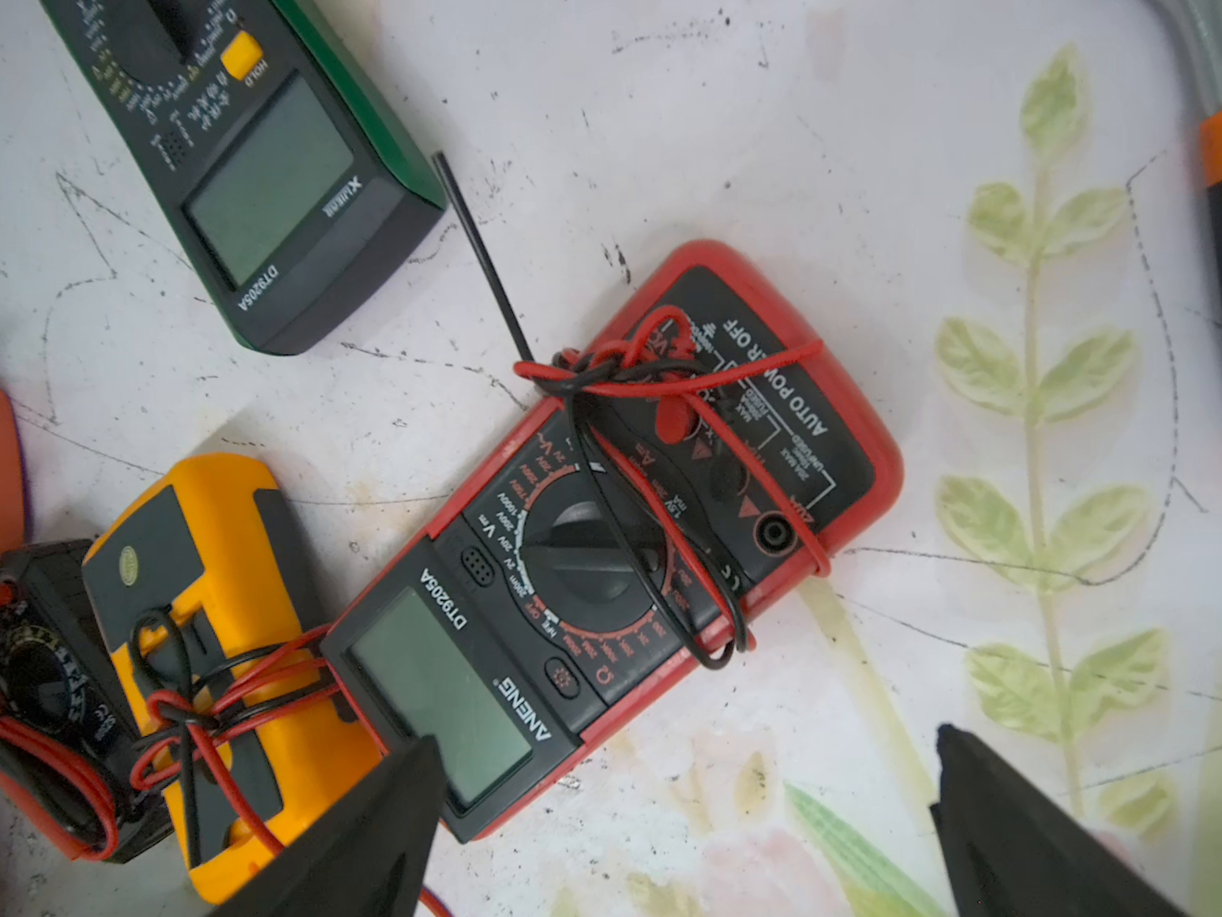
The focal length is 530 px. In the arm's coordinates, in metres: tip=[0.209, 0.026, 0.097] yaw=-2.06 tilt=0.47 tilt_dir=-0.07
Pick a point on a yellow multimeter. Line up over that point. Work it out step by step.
Yellow multimeter: at (200, 554)
Spot straight below the gripper: (722, 651)
Error right in the picture: about -0.179 m
Error up in the picture: about 0.018 m
Picture right, in the arm's axes = (cos(yaw), sin(yaw)) = (cos(-2.06), sin(-2.06)) = (-0.470, -0.883)
Picture up, in the arm's axes = (-sin(yaw), cos(yaw)) = (0.883, -0.470)
Move = error right * picture right + error up * picture up = -0.179 * (-0.470, -0.883) + 0.018 * (0.883, -0.470) = (0.100, 0.150) m
New position = tip + move = (0.209, 0.026) + (0.100, 0.150) = (0.309, 0.176) m
Distance to move = sqrt(0.100^2 + 0.150^2) = 0.180 m
Already lined up (within 0.02 m)? 0.180 >= 0.02, so no
